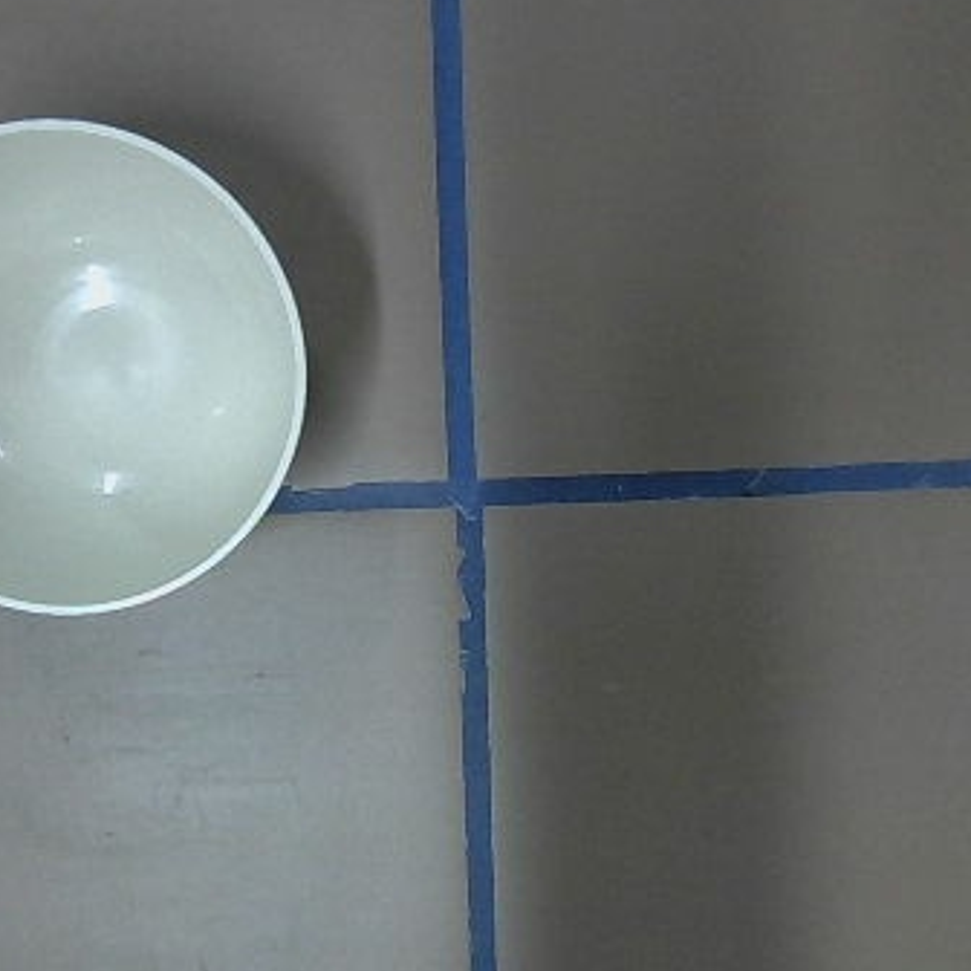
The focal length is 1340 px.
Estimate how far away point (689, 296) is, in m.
0.47
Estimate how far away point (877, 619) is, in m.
0.49
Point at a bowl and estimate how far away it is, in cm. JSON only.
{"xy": [65, 342], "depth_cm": 47.6}
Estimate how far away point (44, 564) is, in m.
0.45
